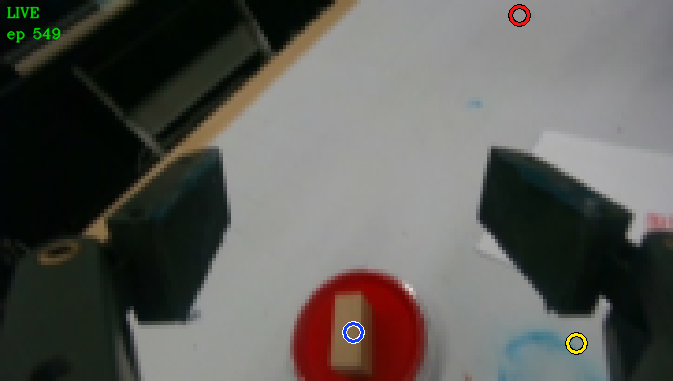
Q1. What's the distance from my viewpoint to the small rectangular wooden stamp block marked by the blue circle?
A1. 16.5 centimeters.

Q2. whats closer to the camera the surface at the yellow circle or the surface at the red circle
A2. The surface at the yellow circle.

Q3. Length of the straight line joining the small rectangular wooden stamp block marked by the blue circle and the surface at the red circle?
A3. 34.8 centimeters.

